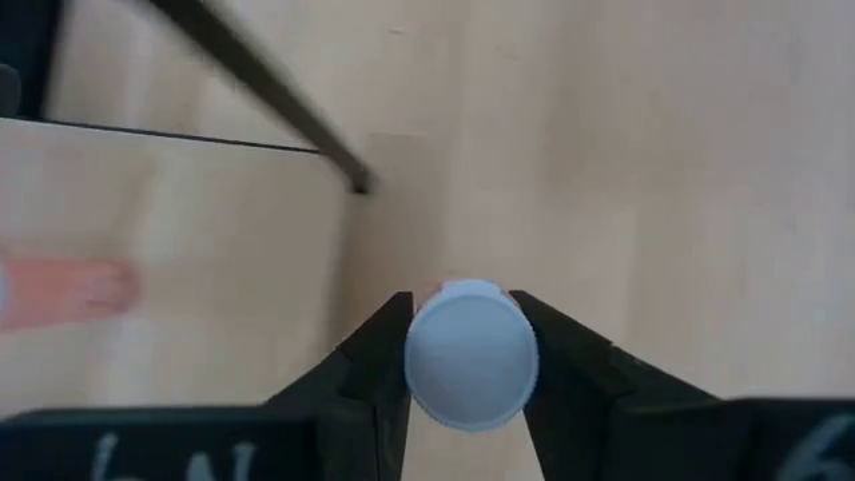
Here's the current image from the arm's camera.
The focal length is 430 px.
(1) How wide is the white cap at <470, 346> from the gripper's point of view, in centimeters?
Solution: 2.6 cm
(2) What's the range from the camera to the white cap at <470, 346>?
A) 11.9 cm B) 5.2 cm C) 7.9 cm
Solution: C)
